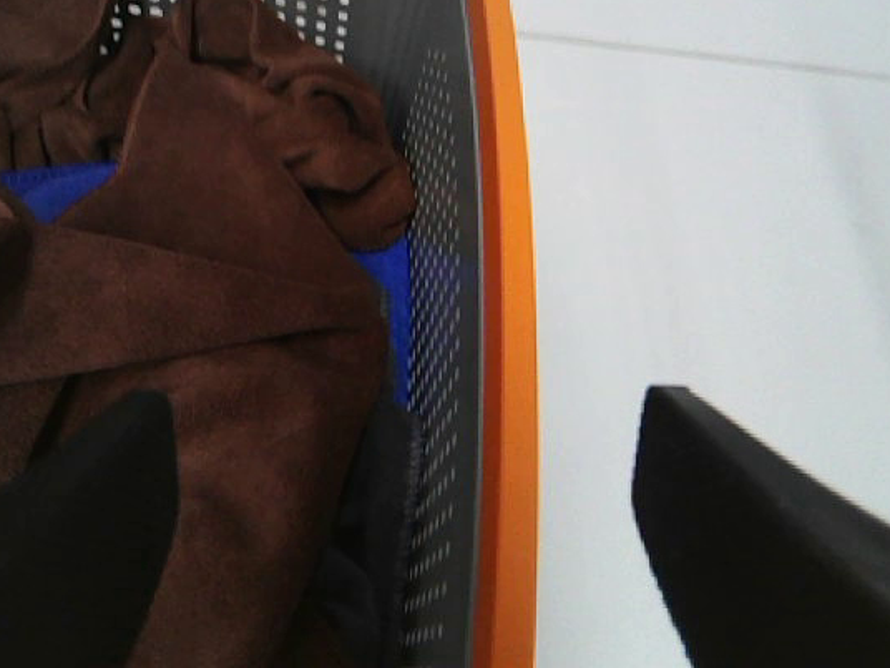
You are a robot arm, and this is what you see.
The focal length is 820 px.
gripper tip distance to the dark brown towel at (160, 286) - 18 centimetres
